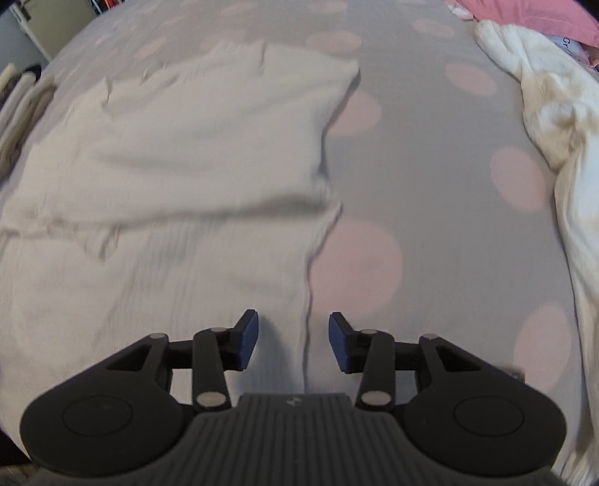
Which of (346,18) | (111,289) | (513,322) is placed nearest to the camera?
(513,322)

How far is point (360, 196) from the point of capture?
0.666 ft

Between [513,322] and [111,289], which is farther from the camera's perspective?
[111,289]

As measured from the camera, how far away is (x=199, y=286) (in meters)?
0.20

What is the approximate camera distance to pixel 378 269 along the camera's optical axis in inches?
7.20

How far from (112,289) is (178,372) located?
10.2 centimetres

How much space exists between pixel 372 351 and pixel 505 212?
0.19m

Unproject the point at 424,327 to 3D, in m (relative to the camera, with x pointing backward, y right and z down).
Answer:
(-0.166, 0.084, 0.050)

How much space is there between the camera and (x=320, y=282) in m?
0.18

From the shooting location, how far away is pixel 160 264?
205mm

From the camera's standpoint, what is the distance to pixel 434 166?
0.671ft

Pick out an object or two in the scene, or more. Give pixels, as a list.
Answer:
- rumpled white garment (546, 111)

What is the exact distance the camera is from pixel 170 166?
0.784ft

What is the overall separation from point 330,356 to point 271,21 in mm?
465

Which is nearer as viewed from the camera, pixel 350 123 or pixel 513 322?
pixel 513 322

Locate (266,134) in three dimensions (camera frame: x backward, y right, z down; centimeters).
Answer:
(-23.6, -2.6, -10.5)

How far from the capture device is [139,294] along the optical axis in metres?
0.20

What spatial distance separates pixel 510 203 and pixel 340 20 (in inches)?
13.91
